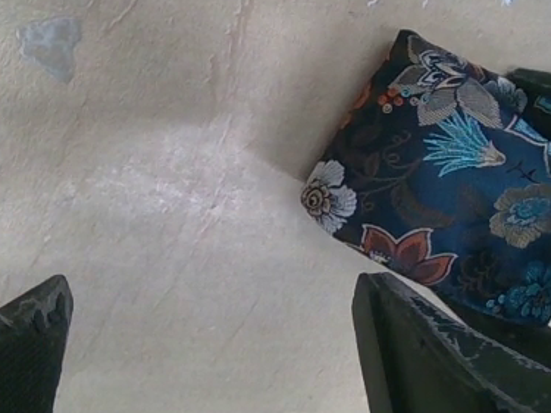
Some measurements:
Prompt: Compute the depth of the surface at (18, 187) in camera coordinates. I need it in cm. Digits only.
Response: 17.8

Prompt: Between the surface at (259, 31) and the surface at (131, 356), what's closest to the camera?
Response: surface at (259, 31)

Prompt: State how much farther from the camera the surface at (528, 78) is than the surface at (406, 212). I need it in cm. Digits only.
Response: 3.0

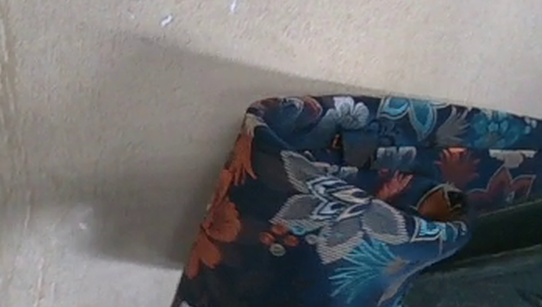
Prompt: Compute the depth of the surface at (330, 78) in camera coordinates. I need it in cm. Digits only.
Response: 21.1

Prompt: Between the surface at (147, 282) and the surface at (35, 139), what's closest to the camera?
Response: surface at (35, 139)

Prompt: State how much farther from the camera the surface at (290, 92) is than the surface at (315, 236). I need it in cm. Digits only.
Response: 4.9

